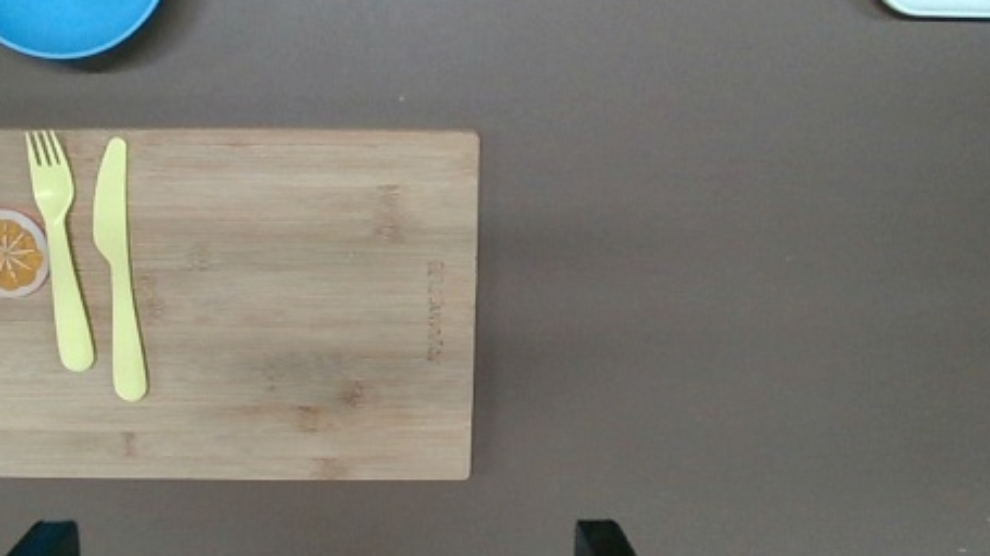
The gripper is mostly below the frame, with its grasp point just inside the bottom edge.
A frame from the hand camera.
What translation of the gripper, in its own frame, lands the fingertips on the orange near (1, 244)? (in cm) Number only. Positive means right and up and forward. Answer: [-23.5, 1.5, 37.6]
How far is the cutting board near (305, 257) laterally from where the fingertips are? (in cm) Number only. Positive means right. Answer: -4.0
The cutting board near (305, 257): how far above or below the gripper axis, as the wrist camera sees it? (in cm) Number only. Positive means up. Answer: 0.6
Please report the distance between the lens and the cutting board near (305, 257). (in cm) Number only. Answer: 54.4
